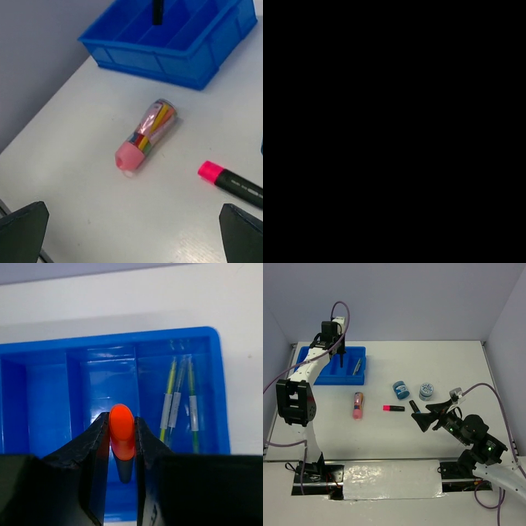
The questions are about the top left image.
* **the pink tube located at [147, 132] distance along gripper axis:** 281 millimetres
